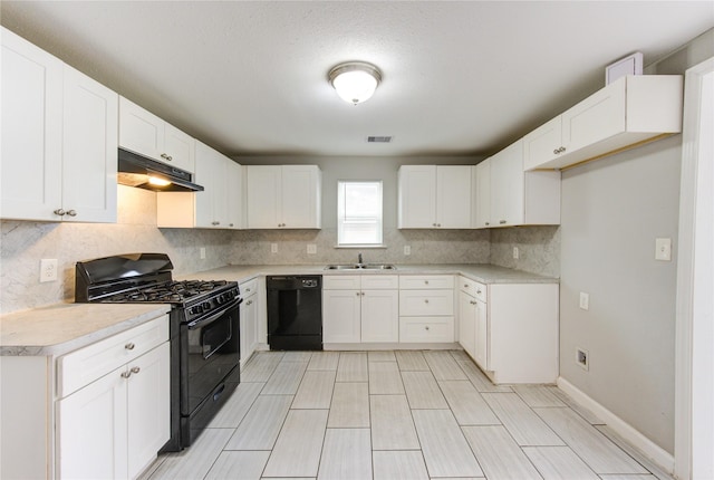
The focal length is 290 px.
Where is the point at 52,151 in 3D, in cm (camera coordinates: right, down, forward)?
(-146, -43, 141)

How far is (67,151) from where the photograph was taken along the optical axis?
1.48 metres

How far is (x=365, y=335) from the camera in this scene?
3.31 meters

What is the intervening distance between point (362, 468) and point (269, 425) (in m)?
0.74

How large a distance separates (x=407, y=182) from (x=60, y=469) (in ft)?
11.5

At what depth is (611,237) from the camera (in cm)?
202

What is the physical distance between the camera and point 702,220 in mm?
1484

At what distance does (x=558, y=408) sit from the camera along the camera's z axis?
2.24m

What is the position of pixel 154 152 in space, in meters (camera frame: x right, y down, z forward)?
(-1.45, -0.63, 2.10)

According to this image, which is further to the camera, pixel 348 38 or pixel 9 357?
pixel 348 38

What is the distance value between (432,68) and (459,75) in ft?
0.70

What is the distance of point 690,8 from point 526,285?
1915 mm

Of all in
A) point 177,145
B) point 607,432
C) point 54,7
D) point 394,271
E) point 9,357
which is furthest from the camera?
point 394,271

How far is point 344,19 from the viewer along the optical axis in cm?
144

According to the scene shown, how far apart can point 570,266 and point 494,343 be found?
0.90 m

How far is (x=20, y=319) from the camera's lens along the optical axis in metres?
1.40

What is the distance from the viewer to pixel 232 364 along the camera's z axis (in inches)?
95.8

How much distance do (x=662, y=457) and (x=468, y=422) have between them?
1031 mm

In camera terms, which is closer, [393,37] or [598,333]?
[393,37]

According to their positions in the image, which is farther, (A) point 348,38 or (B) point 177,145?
(B) point 177,145

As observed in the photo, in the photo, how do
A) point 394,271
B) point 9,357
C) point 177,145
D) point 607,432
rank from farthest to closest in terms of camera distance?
point 394,271
point 177,145
point 607,432
point 9,357

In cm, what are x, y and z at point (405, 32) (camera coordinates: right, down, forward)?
(25, -108, 152)

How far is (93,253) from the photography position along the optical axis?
6.52 feet
